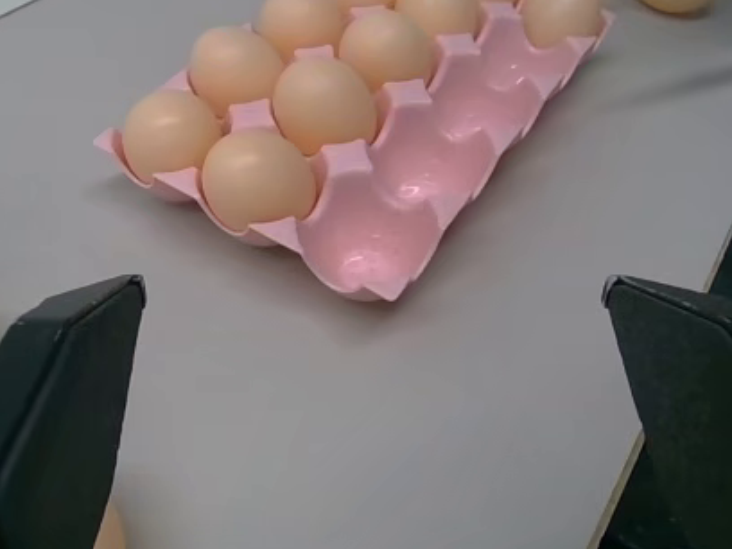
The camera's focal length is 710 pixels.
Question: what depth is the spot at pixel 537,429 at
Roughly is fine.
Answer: Maybe 23 cm.

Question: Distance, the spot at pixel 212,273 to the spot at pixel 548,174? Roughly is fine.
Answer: Close to 15 cm.

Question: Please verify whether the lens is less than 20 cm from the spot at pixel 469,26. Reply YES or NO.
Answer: NO

